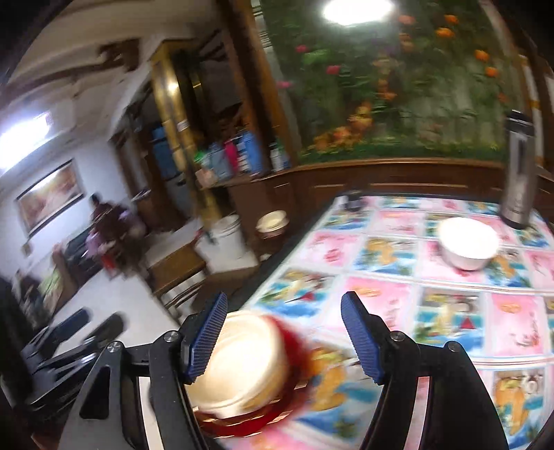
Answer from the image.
Q: distance between the surface at (346,251) and the surface at (240,404)?
a: 16 in
b: 34 in
a
Compute the depth of the surface at (116,251) in camera coordinates.
a: 133 in
b: 95 in
b
How far back from the lens is the surface at (133,109)?
a: 68 in
b: 197 in
c: 139 in
d: 97 in
d
Would the surface at (412,158) be farther from the viewpoint than the surface at (346,251)?
a: No
b: Yes
b
What's the range from the camera to the surface at (240,404)?
a: 6 in
b: 2 in
c: 3 in
a
